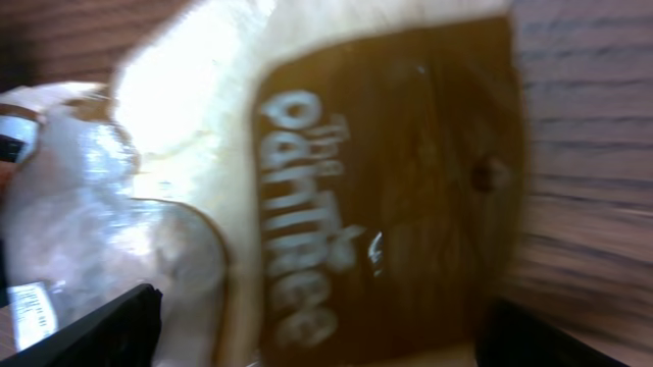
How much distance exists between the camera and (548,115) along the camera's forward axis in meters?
0.09

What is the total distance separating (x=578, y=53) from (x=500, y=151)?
29 mm

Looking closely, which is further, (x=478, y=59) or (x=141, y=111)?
(x=141, y=111)

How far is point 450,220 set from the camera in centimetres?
9.0

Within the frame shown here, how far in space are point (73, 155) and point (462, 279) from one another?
0.15m

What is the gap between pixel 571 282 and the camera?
0.09m

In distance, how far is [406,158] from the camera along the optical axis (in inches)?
3.50

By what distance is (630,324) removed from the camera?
0.09m

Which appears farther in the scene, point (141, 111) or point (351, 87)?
point (141, 111)

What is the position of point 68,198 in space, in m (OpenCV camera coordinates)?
(-0.101, 0.006, 0.130)

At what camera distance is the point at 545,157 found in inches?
3.45

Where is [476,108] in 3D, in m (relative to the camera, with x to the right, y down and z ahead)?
(0.042, -0.020, 0.090)

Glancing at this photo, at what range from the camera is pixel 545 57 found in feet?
0.27

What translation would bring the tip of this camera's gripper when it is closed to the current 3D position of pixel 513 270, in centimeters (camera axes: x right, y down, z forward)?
(5.5, -0.9, 0.0)

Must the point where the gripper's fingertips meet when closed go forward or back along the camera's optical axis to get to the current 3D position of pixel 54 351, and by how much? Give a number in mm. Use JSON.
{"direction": "back", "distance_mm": 35}

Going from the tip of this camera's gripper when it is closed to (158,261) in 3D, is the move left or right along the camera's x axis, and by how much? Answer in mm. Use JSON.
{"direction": "left", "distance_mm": 60}

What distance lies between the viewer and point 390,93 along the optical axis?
90mm

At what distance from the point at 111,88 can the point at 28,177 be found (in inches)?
2.00

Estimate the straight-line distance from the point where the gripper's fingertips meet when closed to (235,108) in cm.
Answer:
6.9

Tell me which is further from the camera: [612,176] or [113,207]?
[113,207]

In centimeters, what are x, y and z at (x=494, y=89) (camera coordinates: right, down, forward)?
(4.6, -2.5, 8.8)

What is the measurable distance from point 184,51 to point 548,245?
0.13 metres

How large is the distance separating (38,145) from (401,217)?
0.473 feet

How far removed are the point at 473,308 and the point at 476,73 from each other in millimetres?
63

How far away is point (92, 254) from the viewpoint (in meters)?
0.13
